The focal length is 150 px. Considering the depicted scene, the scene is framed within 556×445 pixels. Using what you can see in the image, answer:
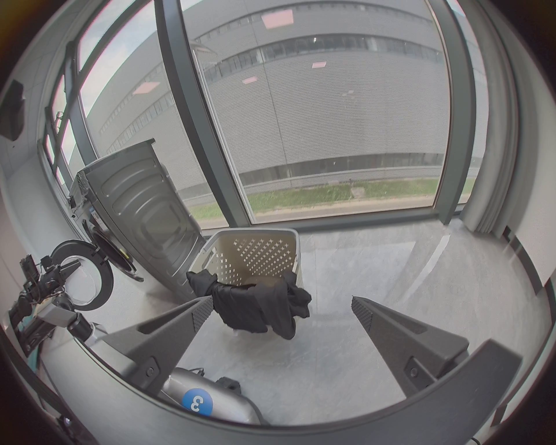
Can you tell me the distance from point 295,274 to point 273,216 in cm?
71.7

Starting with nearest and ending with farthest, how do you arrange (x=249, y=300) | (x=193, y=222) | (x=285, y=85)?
(x=249, y=300), (x=285, y=85), (x=193, y=222)

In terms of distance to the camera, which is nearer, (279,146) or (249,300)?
(249,300)

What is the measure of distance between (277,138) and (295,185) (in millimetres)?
290

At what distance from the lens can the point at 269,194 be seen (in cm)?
96.1

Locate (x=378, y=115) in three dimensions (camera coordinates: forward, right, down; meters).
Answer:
(0.576, 0.513, -0.548)

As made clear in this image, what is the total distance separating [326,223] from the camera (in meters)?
0.969

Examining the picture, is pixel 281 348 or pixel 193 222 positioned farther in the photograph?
pixel 193 222

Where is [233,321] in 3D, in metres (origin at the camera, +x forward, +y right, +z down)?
(0.456, -0.155, 0.343)

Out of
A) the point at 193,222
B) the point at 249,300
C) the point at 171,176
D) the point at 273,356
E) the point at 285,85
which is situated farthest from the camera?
the point at 171,176

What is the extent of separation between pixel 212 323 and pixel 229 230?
486mm

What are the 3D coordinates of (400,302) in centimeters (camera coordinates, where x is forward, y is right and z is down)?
(50.0, 53.7, 35.4)

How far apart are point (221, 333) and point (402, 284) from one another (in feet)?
2.920

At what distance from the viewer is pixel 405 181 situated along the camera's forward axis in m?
0.760

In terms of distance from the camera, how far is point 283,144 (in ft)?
2.471

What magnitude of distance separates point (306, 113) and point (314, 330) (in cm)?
98.9

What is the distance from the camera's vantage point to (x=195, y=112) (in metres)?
0.583

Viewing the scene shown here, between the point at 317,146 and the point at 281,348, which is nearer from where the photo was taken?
the point at 281,348

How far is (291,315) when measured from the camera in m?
0.369

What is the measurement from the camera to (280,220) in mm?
1083

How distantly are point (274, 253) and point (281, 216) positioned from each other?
463 millimetres

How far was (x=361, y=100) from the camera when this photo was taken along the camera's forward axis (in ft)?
1.803

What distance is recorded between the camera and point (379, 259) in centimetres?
70.7
